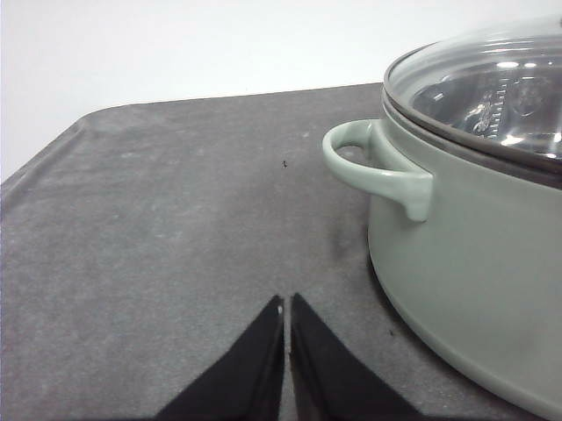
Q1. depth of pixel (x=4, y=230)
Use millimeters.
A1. About 409 mm.

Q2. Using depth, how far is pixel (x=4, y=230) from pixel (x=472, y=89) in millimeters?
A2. About 457 mm.

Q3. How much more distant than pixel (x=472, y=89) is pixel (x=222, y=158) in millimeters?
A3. About 212 mm.

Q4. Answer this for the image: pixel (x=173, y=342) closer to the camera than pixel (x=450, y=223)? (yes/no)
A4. No.

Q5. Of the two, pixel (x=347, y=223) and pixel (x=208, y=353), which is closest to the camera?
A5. Pixel (x=208, y=353).

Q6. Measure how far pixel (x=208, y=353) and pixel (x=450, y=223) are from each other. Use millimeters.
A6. About 175 mm.

